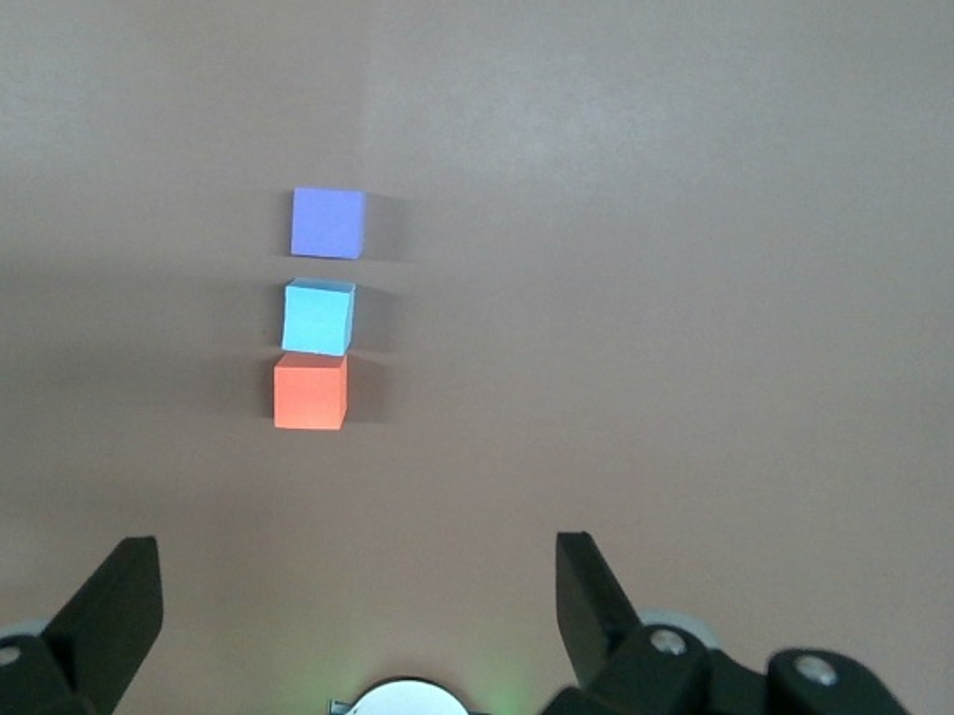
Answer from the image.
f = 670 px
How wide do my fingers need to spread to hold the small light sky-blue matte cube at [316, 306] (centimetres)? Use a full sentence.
The small light sky-blue matte cube at [316, 306] is approximately 6.3 cm in width.

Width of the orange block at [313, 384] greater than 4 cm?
yes

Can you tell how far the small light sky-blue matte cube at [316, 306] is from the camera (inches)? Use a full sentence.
Relative to the camera, the small light sky-blue matte cube at [316, 306] sits at a depth of 24.5 in.

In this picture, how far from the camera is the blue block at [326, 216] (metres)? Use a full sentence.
The blue block at [326, 216] lies at roughly 0.601 m from the camera.

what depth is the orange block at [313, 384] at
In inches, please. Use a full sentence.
The orange block at [313, 384] lies at roughly 24.9 in from the camera.

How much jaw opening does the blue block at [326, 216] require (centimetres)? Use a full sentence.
In reality, the blue block at [326, 216] is 6.4 cm wide.

